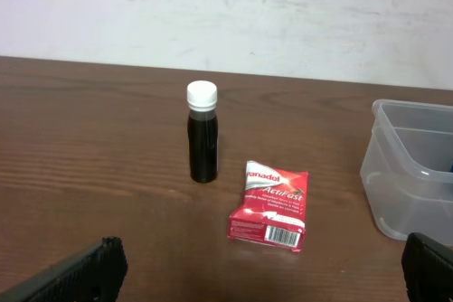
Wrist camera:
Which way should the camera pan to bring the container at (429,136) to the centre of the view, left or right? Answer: right
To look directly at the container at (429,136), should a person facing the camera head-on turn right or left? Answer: left
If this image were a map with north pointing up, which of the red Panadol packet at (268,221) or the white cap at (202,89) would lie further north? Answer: the white cap
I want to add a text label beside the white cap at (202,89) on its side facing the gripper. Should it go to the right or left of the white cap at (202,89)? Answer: right
